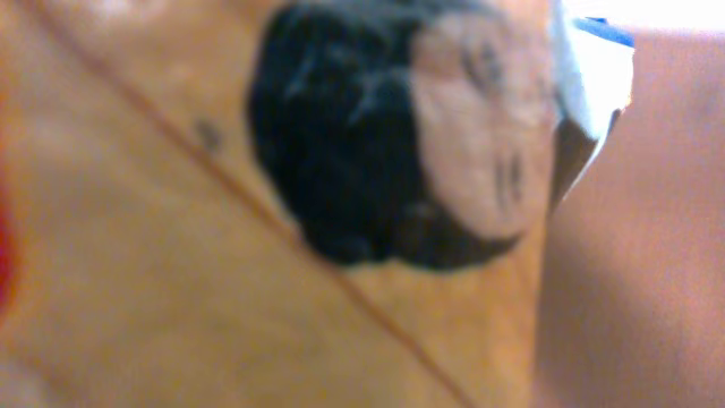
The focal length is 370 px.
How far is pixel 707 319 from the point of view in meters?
0.231

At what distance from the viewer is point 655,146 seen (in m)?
0.249

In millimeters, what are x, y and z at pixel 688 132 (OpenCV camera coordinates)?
(230, -49, 254)

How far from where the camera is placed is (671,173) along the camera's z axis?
247 mm

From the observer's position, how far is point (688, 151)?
25.2 cm

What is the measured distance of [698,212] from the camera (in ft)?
0.802

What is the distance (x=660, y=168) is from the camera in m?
0.247

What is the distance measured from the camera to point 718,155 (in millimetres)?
254

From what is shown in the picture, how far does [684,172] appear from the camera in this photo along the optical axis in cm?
24.8

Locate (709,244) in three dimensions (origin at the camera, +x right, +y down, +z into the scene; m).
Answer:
(0.232, 0.028, 0.241)

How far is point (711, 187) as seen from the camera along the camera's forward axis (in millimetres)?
249

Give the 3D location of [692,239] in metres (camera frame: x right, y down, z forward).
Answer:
(0.220, 0.025, 0.240)
